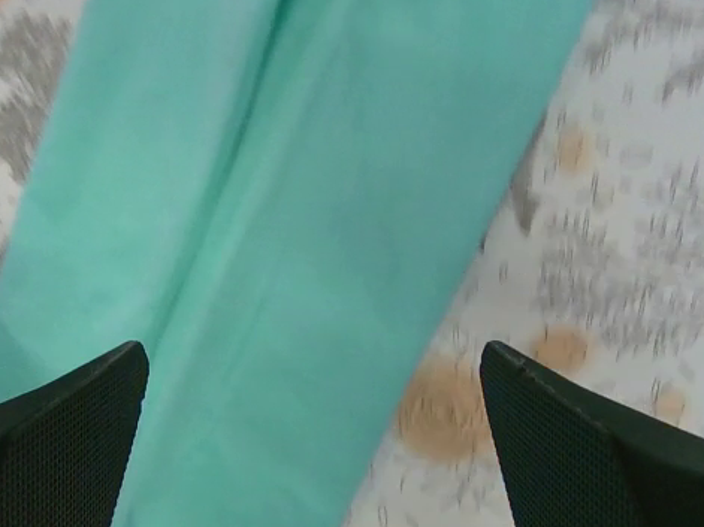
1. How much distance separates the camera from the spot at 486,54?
Somewhere near 24.6 centimeters.
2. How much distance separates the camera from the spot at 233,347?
Somewhere near 28.4 centimeters.
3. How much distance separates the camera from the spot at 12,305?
Somewhere near 32.0 centimeters.
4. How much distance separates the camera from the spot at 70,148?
Somewhere near 30.4 centimeters.
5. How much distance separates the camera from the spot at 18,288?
Somewhere near 31.8 centimeters.
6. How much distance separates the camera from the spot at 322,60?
Somewhere near 26.5 centimeters.
